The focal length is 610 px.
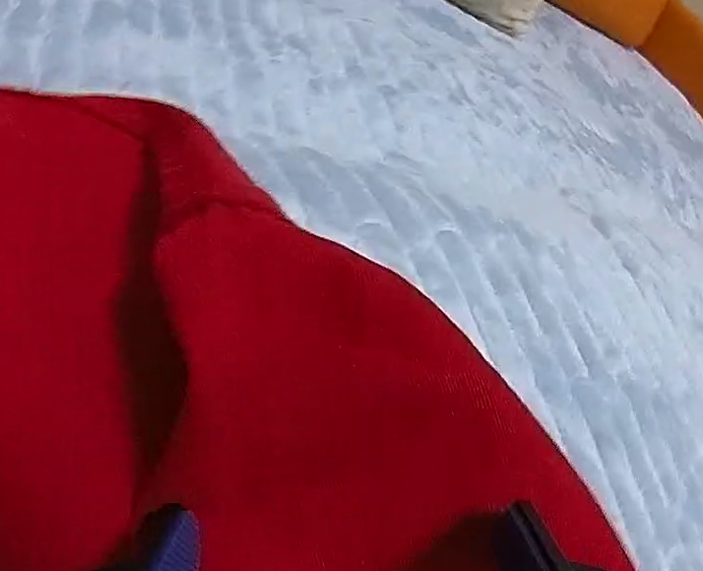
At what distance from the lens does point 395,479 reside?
4.72 inches

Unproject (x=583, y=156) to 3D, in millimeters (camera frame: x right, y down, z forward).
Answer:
(178, -104, 435)

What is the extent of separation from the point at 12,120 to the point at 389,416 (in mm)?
140

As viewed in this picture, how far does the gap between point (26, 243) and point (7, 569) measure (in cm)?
8.0

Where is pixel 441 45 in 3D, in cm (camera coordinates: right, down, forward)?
(6.8, -18.4, 42.9)

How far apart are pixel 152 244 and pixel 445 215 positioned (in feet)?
0.460

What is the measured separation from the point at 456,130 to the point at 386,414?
25.0 cm

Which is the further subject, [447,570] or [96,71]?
[96,71]

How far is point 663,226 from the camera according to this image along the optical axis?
414mm

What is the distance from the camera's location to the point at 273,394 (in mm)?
125

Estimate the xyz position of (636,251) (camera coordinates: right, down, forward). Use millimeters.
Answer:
(176, -25, 344)

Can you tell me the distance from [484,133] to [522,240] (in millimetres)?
112

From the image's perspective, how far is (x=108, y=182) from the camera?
159 mm

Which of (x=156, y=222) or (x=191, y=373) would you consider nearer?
(x=191, y=373)

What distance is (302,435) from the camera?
12.1 cm

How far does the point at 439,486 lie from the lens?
0.395ft

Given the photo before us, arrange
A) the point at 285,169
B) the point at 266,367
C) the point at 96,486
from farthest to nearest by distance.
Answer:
the point at 285,169
the point at 266,367
the point at 96,486

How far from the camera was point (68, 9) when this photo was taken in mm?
241

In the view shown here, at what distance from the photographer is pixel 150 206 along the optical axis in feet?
0.524

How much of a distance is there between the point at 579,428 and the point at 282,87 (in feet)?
0.664

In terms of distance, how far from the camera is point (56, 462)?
10.3 centimetres

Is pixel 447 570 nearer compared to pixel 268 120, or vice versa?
pixel 447 570

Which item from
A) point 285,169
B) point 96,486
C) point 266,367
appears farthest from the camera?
point 285,169
